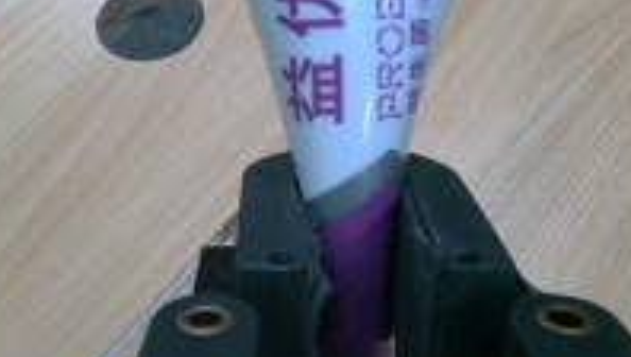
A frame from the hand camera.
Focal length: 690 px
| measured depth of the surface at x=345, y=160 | 9.1 centimeters. |
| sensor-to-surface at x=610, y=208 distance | 26.2 centimeters. |
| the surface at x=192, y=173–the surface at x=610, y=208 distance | 15.7 centimeters. |
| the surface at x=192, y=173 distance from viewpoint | 26.8 centimeters. |
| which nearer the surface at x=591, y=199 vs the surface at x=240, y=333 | The surface at x=240, y=333. |
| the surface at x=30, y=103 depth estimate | 28.4 centimeters. |
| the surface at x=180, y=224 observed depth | 25.7 centimeters. |
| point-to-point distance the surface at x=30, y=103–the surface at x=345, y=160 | 23.2 centimeters. |
